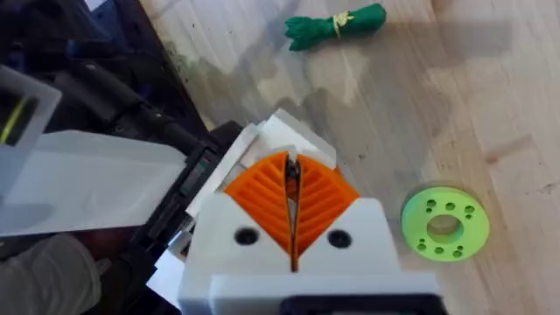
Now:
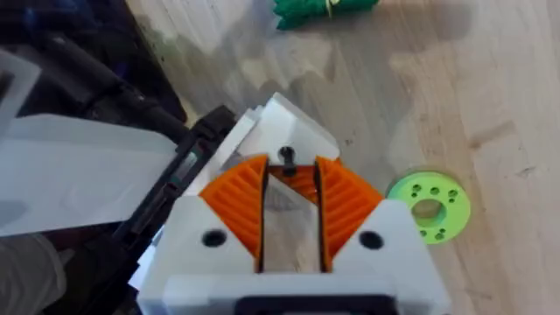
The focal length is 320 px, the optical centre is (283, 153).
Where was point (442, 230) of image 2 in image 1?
[459, 247]
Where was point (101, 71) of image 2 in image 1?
[124, 92]
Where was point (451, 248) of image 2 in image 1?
[472, 268]
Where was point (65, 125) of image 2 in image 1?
[86, 138]
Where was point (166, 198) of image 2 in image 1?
[179, 205]
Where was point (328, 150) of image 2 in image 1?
[323, 158]
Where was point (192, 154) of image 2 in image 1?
[199, 165]
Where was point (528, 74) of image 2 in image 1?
[543, 87]
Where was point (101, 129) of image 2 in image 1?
[117, 142]
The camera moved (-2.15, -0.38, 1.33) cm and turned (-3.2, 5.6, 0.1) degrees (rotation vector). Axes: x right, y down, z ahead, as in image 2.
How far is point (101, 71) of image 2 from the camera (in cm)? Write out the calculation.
Match in image 1: (124, 92)
Lens distortion: small
Without the rotation = (124, 92) rotated by (3.2, -5.6, -0.1) degrees = (80, 70)
Disparity in x = 80 − 101 = -21 px
Pixels from centre = 80 − 283 = -203 px
Depth = (focal length × move right − pixels from centre × move ahead) ÷ disparity = (320 × (-2.15) − (-203) × 1.33) ÷ (-21) = (-688 − (-269.99)) ÷ (-21) = -418.01 ÷ (-21) = 19.9 cm
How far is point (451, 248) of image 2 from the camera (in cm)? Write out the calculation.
Match in image 1: (472, 268)
Lens distortion: small
Without the rotation = (472, 268) rotated by (3.2, -5.6, -0.1) degrees = (429, 243)
Disparity in x = 429 − 451 = -22 px
Pixels from centre = 429 − 283 = 146 px
Depth = (focal length × move right − pixels from centre × move ahead) ÷ disparity = (320 × (-2.15) − 146 × 1.33) ÷ (-22) = (-688 − 194.18) ÷ (-22) = -882.18 ÷ (-22) = 40.1 cm
